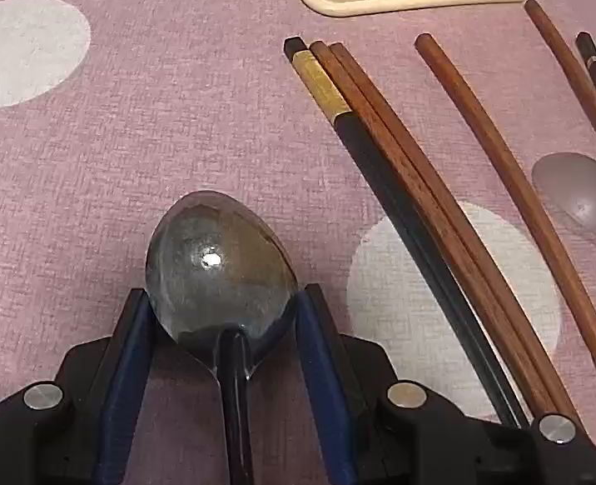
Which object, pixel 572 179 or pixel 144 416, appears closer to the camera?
pixel 144 416

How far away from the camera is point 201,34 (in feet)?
0.60

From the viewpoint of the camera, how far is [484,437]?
0.07m

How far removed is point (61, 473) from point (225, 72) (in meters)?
0.15

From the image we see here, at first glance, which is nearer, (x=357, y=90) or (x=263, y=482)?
(x=263, y=482)

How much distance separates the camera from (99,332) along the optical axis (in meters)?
0.12

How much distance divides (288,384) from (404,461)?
0.194ft

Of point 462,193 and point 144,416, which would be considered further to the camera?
point 462,193

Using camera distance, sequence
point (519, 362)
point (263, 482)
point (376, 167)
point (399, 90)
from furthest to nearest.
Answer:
point (399, 90) → point (376, 167) → point (519, 362) → point (263, 482)

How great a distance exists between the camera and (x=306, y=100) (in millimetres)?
175

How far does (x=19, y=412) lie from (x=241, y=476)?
5.4 centimetres

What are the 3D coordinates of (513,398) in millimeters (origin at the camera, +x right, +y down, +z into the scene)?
(62, 46, 133)

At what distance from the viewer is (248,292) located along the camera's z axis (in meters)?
0.11

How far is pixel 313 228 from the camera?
0.495 ft

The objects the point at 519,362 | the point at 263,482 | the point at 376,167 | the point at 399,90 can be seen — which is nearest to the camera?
the point at 263,482

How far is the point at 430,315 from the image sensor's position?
143mm

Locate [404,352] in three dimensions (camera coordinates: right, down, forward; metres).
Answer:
(0.029, 0.030, 0.137)

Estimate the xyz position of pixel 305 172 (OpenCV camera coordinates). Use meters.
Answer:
(0.003, -0.022, 0.160)

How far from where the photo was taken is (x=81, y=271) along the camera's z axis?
0.435ft

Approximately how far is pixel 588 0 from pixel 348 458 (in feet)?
1.01

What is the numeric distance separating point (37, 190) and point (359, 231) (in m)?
0.10

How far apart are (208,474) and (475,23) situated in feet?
0.71

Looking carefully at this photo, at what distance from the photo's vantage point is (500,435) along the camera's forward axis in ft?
0.25
